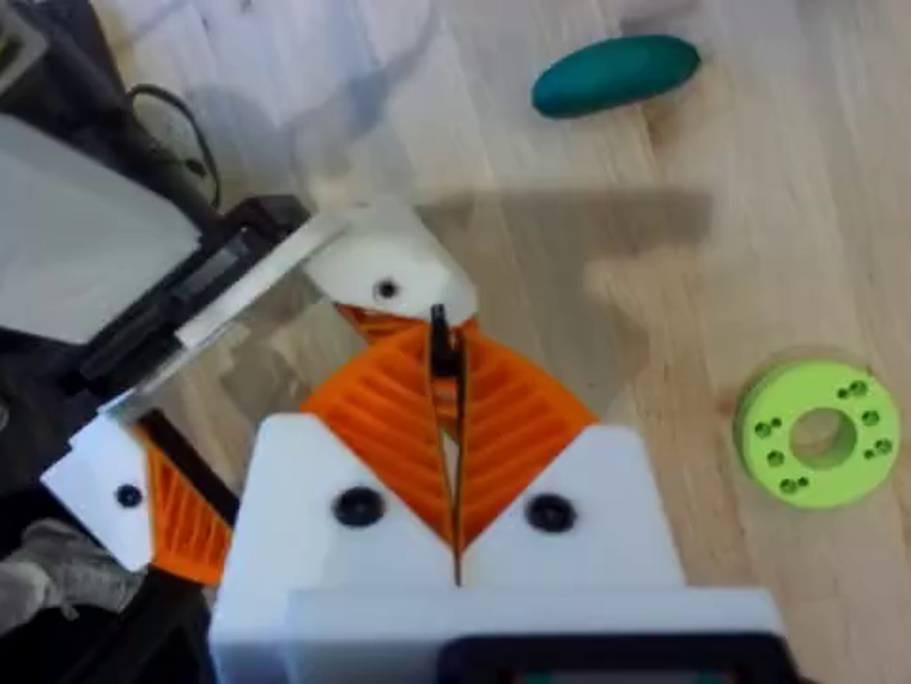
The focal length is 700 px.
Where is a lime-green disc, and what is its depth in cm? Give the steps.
Pixel: (826, 481)
Opposite edges: (735, 434), (900, 434)
Apparent size = 900 - 735 = 165 px
Physical size: about 9.2 cm
Depth = focal length * physical size / apparent size = 700 * 9.2 / 165 = 39.0 cm
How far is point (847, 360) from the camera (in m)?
0.413
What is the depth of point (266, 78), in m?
0.407
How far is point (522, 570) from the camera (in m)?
0.130
